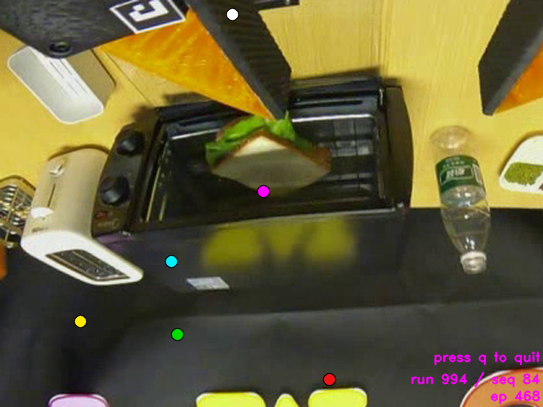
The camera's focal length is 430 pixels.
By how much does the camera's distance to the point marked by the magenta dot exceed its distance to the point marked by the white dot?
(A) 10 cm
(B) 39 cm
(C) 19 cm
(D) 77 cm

B

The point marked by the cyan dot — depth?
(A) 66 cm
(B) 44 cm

B

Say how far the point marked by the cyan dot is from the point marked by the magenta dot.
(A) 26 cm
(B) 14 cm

B

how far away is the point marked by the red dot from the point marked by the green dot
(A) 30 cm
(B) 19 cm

A

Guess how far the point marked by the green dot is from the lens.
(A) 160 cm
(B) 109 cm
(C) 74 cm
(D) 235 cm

C

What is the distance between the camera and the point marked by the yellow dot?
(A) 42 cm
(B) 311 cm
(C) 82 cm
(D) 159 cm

C

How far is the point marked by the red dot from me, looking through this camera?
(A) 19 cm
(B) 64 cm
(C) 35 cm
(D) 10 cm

B

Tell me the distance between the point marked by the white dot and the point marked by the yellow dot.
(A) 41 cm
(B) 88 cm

B

